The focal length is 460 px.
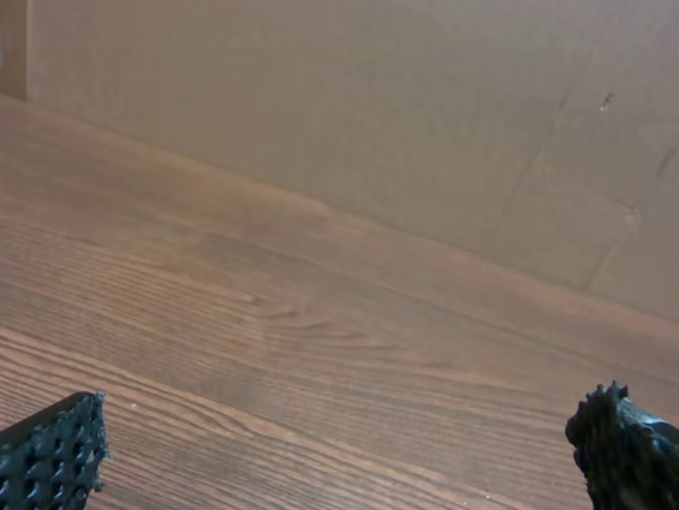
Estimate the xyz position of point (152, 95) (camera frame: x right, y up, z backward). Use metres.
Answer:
(-0.246, 0.208, -0.592)

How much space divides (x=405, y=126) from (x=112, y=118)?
39.1 cm

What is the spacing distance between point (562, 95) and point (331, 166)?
28.6 centimetres

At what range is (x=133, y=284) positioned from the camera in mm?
368

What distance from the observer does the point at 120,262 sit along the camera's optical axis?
38.6cm

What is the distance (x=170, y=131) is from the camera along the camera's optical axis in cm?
60.8

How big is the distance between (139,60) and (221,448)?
50.9 cm

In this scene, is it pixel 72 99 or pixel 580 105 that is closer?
pixel 580 105

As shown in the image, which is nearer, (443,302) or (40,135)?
(443,302)

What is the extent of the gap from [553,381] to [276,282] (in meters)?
0.27

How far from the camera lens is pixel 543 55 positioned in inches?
20.62

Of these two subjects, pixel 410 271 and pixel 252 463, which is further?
pixel 410 271

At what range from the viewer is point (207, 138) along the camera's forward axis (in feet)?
1.99

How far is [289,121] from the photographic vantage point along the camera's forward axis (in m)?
0.59

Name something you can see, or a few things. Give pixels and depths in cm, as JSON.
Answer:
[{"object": "cardboard wall", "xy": [440, 128], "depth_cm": 56.9}]

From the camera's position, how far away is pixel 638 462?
79mm

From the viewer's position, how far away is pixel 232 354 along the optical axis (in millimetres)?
336

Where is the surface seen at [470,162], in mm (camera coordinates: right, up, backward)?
(164, 116, -582)
